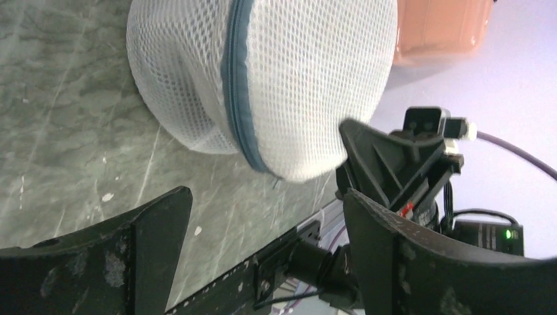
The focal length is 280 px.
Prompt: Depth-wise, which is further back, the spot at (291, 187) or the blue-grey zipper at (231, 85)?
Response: spot at (291, 187)

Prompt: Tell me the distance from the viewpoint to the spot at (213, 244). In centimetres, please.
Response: 32

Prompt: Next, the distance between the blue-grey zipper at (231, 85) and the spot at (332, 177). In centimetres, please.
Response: 49

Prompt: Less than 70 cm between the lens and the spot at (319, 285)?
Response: Yes

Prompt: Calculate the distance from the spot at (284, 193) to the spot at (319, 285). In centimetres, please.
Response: 15

